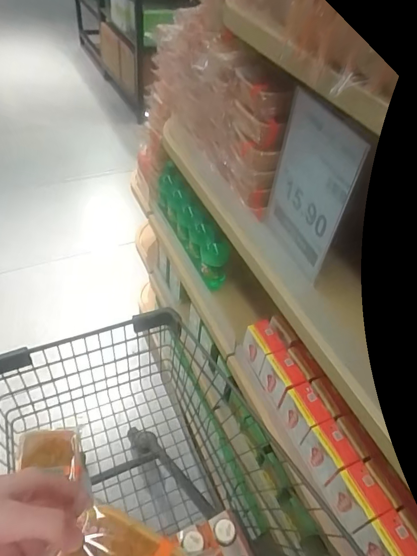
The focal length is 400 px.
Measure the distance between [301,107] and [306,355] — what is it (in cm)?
38.9

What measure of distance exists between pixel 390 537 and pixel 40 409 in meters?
0.67

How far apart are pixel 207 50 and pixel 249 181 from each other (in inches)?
10.49

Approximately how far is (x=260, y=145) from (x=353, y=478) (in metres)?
0.48

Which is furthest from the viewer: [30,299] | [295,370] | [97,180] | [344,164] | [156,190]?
[97,180]

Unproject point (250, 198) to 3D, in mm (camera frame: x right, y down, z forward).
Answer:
(63, -120, 605)

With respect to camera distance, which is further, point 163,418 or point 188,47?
point 163,418

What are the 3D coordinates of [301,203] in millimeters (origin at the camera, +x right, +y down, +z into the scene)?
(126, -100, 543)

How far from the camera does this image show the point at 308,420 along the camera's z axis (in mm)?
608

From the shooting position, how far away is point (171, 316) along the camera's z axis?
31.21 inches

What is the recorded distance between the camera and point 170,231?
1.01 meters

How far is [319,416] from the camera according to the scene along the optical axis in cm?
61.3

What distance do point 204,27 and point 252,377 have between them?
63.5 centimetres

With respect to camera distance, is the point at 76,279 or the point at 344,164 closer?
the point at 344,164

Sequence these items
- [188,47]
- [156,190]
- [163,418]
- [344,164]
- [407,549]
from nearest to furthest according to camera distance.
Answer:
[344,164] < [407,549] < [188,47] < [163,418] < [156,190]

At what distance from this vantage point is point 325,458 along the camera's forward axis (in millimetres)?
600

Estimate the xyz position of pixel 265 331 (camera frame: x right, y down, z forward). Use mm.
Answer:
(101, 93, 706)

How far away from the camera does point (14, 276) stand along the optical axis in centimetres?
170.2

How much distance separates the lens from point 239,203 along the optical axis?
2.038 ft

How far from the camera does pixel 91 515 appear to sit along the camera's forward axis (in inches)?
11.56

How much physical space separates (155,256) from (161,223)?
0.21m

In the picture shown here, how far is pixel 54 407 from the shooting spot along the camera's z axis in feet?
2.79

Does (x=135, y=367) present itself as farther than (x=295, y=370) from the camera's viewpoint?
Yes
